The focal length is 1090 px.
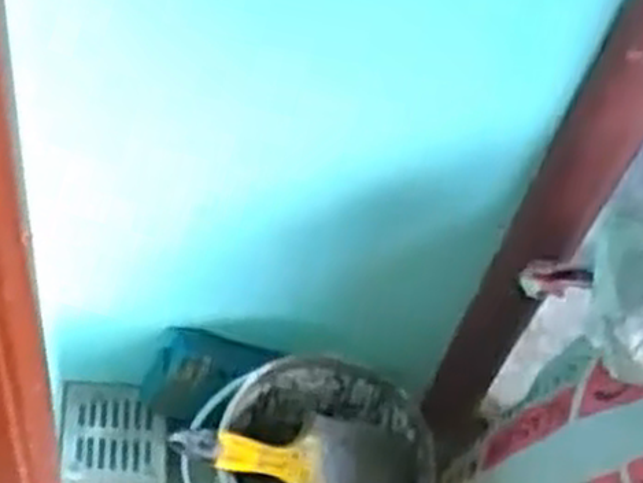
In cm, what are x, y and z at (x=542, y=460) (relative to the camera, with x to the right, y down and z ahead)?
(16.0, 16.2, 85.9)

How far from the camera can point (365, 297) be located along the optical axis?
959mm

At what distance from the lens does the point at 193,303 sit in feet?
3.267

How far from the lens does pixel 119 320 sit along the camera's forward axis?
101.8 centimetres

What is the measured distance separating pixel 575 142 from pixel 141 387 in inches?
19.64

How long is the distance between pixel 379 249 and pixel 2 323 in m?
0.417

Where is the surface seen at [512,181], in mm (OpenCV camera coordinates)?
(139, -45, 850)

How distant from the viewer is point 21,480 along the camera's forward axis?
2.459ft

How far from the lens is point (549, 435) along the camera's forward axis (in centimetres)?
85.3

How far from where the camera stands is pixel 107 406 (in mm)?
1071

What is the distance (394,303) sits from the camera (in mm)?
956

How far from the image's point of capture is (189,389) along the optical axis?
1043mm

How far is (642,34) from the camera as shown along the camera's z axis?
668mm

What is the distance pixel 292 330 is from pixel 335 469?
13.2 cm

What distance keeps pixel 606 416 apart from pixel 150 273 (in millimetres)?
414

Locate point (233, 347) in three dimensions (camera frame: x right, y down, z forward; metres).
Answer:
(-0.082, 0.099, 1.019)
